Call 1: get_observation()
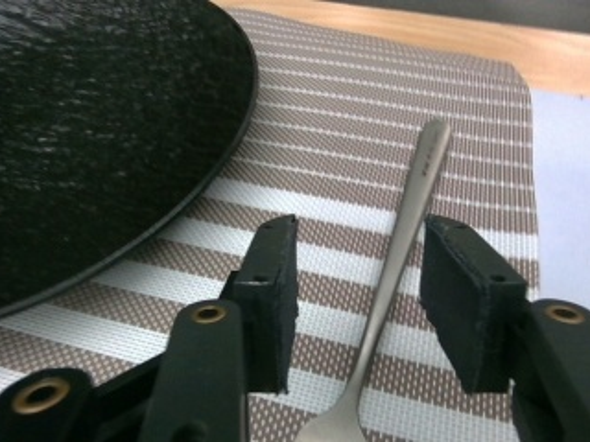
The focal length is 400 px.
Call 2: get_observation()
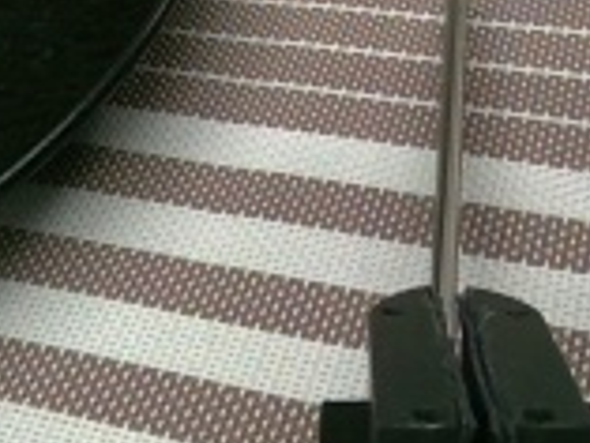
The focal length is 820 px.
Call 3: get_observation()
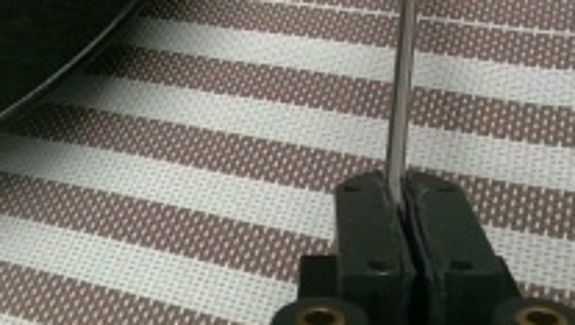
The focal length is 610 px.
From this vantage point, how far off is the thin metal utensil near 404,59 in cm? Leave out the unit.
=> 14.8
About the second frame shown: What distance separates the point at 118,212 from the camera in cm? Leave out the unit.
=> 16.4
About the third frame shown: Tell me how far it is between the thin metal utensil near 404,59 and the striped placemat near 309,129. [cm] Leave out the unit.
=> 2.9
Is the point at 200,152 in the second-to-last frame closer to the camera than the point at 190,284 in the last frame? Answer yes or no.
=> no
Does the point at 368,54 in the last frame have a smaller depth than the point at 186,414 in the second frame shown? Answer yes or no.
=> no
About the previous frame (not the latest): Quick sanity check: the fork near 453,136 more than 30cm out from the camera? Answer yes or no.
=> no
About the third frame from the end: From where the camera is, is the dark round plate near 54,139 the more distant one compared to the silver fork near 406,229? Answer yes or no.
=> yes
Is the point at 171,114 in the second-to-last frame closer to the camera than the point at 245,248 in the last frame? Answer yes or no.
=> no
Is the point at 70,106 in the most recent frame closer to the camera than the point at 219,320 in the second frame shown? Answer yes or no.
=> no
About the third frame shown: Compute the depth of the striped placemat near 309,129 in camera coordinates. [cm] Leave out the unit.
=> 15.0
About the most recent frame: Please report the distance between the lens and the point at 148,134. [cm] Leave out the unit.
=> 15.9
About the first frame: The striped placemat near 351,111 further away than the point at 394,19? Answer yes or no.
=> no
